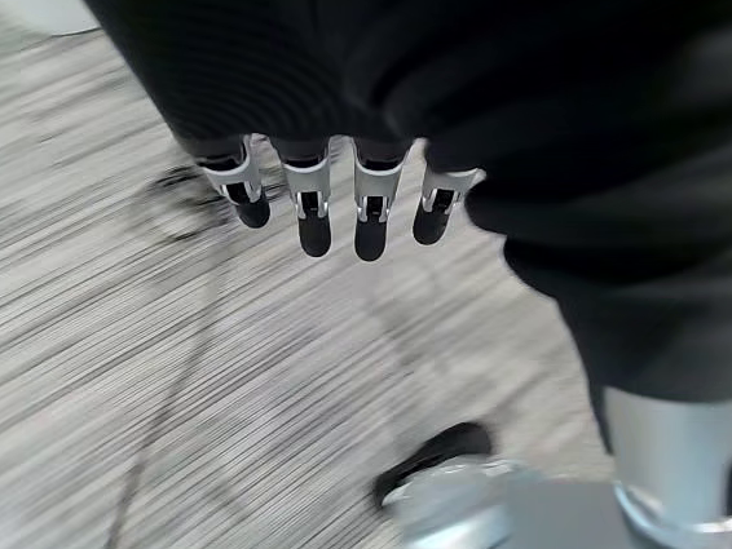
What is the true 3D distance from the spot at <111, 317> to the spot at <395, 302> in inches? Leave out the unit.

15.0

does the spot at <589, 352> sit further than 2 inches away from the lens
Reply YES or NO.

YES

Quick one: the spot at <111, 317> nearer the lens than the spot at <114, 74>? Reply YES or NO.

YES

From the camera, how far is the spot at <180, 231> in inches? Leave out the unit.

22.4

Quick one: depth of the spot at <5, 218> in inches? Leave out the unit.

21.0

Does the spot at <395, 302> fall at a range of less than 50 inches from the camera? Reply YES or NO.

YES

